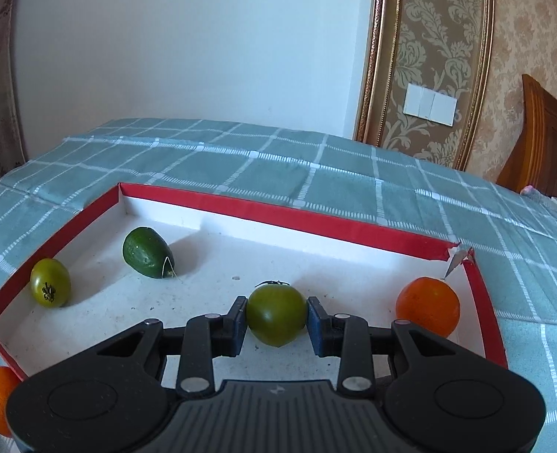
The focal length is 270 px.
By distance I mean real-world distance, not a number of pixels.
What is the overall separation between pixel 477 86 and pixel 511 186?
0.389 metres

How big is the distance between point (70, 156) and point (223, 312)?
0.449 m

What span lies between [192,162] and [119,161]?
0.400 feet

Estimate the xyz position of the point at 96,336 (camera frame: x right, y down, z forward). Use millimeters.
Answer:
(-116, 68, 137)

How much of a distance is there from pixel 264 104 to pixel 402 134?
402 mm

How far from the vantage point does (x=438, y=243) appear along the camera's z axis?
0.197 metres

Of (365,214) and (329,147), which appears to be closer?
(365,214)

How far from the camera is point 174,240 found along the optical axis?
0.219 m

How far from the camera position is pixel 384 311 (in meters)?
0.176

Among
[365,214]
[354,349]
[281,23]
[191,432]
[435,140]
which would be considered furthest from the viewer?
[435,140]

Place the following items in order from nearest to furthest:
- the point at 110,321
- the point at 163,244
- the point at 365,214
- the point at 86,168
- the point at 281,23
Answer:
the point at 110,321 < the point at 163,244 < the point at 365,214 < the point at 86,168 < the point at 281,23

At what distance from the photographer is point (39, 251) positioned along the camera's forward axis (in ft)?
0.490

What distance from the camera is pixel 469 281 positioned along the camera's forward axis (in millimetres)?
172

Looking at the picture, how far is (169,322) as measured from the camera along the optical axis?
0.156 m

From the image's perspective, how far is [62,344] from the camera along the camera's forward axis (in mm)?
126

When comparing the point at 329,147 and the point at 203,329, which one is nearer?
the point at 203,329

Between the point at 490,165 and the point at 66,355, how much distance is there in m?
1.173

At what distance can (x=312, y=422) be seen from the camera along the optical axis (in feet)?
0.142

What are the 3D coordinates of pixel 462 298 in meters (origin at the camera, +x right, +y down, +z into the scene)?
(0.140, 0.053, 0.171)

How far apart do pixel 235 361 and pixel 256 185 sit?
0.221 metres

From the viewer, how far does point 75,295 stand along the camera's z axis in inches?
6.29

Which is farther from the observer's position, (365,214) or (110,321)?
(365,214)

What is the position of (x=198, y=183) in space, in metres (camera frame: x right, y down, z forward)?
(-0.095, -0.051, 0.316)
